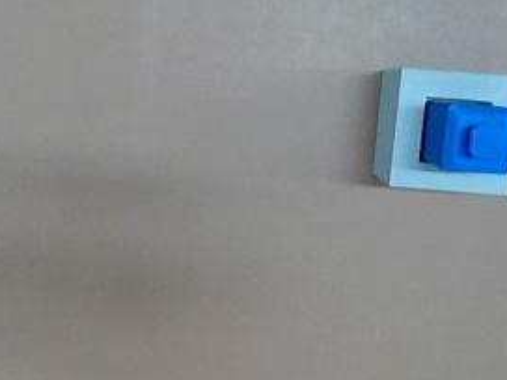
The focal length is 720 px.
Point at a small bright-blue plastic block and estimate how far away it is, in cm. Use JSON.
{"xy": [468, 135], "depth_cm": 50.8}
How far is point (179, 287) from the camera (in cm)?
65.4
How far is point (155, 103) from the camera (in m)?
0.633
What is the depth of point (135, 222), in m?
0.649
